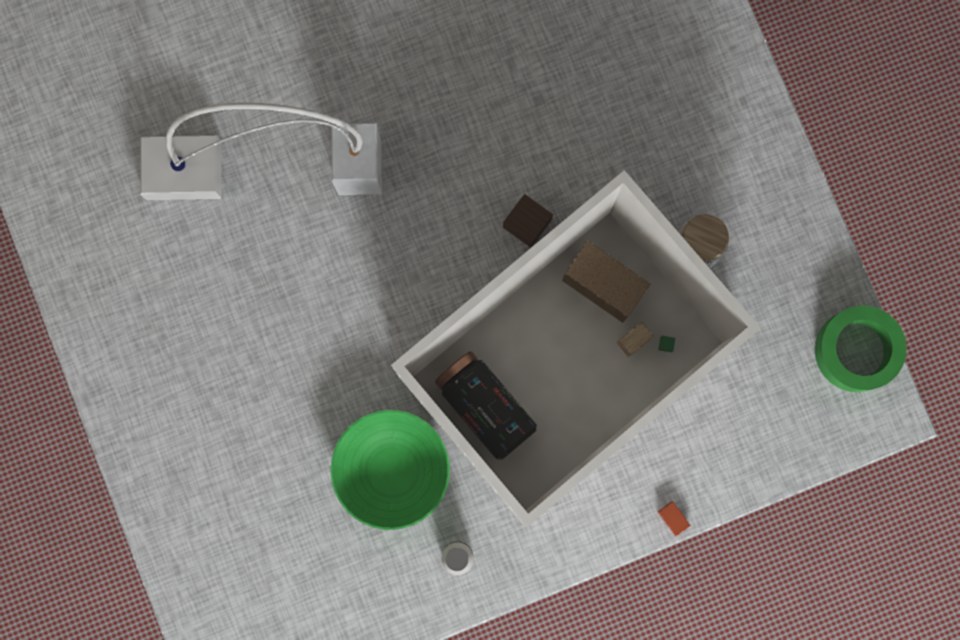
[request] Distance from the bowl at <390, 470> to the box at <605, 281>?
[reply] ~0.4 metres
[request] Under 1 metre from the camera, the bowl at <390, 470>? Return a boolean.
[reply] false
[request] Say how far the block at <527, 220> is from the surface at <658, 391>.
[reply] They're about 0.3 metres apart.
